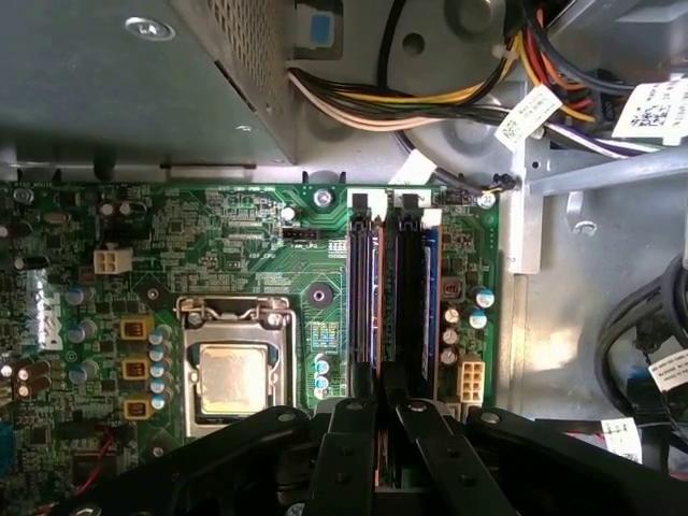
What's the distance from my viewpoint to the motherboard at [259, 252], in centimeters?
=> About 19.0 cm.
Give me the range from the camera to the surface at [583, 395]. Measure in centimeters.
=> Close to 21.5 cm.
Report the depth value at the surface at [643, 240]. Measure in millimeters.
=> It's roughly 208 mm from the lens.
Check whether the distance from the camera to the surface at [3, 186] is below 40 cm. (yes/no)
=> Yes.
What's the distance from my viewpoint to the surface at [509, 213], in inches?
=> Close to 7.7 in.
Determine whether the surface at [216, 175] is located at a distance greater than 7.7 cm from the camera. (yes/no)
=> Yes.
